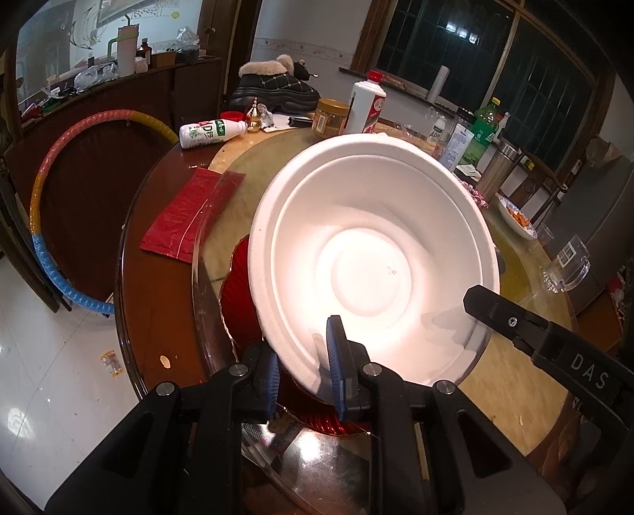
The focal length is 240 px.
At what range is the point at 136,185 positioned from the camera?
36.79 inches

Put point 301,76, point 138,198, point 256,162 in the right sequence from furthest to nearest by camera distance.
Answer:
1. point 301,76
2. point 256,162
3. point 138,198

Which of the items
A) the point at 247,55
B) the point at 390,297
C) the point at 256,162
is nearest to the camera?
the point at 390,297

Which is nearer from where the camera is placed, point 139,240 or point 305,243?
point 305,243

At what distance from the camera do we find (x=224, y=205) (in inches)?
12.65

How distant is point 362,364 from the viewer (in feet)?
0.269

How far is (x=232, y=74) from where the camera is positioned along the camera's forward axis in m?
1.258

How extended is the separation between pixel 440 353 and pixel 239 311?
0.432 ft

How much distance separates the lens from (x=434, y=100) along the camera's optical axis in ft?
3.972

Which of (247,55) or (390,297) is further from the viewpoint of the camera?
(247,55)

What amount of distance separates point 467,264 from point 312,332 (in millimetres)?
115

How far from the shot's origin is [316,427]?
4.55 inches

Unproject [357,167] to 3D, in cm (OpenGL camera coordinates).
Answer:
(3.1, 5.5, -13.6)

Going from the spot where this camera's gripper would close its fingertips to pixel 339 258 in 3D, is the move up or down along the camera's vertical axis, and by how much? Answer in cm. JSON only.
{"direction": "up", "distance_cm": 3.5}

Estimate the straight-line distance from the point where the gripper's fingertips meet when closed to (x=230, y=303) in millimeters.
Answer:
54

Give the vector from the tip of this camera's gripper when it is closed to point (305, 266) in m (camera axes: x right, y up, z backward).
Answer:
(0.000, 0.031, -0.009)

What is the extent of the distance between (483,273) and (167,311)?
0.276 meters

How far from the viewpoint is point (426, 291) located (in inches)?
6.25

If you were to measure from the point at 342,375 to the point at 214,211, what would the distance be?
0.904ft

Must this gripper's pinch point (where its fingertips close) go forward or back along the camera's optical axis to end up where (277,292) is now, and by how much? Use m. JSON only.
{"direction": "back", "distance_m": 0.025}

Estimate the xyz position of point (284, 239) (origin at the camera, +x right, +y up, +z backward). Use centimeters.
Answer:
(-1.0, 1.0, -12.1)

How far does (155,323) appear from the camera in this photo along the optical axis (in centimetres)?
20.6

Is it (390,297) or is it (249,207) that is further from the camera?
(249,207)

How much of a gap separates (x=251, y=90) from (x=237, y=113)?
106 millimetres

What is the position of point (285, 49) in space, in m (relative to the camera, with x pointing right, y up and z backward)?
(-0.147, 1.552, -1.306)

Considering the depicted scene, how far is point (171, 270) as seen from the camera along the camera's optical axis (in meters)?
0.248

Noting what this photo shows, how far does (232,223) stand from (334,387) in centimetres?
26.9
